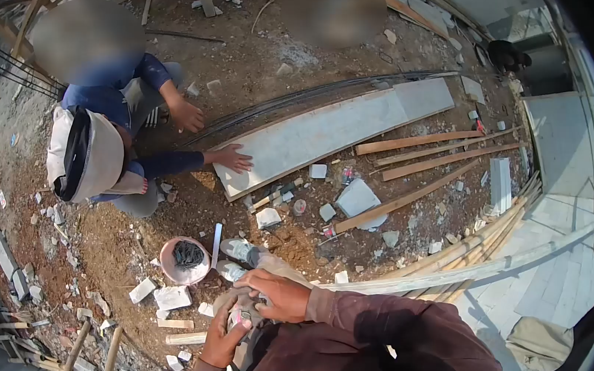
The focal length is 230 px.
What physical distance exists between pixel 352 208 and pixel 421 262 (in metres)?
0.77

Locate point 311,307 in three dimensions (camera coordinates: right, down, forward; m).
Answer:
(0.026, 0.192, 0.323)

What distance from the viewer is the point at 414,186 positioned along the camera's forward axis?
1.48 meters

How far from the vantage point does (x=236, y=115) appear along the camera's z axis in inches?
45.19

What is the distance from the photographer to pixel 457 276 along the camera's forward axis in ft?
3.02

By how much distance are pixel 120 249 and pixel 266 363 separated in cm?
118.9

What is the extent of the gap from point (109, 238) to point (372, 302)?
1371mm

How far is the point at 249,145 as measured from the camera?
3.583 feet

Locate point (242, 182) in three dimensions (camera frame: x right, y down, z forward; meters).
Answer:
(-0.265, -0.014, 1.083)

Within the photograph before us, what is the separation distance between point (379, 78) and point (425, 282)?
1.36 meters

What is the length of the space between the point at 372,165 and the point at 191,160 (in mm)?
1074

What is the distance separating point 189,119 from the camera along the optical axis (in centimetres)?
71.6

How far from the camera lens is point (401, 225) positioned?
1.45 metres

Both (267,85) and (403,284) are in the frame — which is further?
(267,85)

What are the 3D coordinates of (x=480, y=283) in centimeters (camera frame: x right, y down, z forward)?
(165.1, 77.8, 137.2)

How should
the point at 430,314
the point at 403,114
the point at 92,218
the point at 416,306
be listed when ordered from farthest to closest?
the point at 403,114
the point at 92,218
the point at 416,306
the point at 430,314

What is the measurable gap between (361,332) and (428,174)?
159.9 cm

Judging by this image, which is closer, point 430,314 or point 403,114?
point 430,314

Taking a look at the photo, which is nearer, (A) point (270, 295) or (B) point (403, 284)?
(A) point (270, 295)

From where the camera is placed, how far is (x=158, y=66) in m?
0.62

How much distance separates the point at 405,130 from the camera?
1511 mm

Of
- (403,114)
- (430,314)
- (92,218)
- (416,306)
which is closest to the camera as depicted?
(430,314)

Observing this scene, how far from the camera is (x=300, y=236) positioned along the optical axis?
1276 mm
